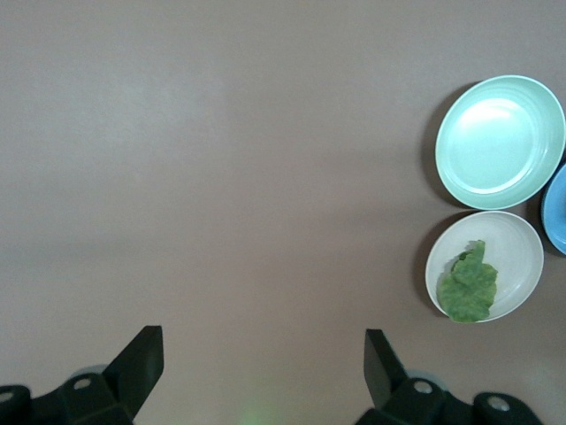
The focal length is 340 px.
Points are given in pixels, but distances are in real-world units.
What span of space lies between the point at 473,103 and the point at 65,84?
0.601 metres

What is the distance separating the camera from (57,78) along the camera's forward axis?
0.488m

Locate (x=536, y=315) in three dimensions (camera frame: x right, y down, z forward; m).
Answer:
(0.454, 0.180, 0.615)

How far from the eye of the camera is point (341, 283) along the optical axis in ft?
1.919

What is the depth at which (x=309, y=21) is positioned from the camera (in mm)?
482

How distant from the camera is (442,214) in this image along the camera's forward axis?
562 millimetres

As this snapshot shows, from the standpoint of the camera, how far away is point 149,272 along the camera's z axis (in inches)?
22.32

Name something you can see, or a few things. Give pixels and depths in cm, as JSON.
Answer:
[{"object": "beige plate", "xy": [513, 243], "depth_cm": 57.2}, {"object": "lettuce", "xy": [469, 285], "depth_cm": 57.5}]

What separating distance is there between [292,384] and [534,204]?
0.524 metres

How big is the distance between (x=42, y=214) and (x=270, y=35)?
445 millimetres

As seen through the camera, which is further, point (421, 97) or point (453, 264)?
point (453, 264)

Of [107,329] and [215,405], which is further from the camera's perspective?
[215,405]

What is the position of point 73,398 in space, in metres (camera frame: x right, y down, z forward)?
(-0.062, 0.054, 0.100)

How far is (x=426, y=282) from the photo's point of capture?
56.1 centimetres

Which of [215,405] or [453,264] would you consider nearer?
[453,264]

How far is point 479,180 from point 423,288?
0.663 ft

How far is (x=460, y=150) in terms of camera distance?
0.529 m

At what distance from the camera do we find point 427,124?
524 mm
